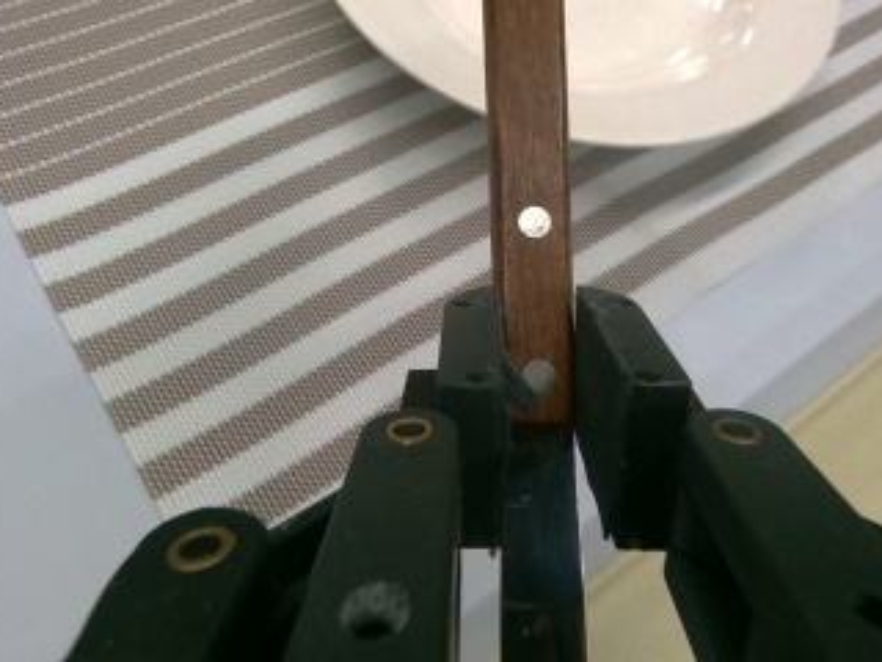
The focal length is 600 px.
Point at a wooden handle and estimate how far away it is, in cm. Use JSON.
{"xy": [530, 296], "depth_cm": 10.0}
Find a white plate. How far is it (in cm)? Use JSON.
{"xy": [684, 67], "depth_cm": 23.8}
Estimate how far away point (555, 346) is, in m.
0.099
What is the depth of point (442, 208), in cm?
21.8
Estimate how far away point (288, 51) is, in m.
0.237
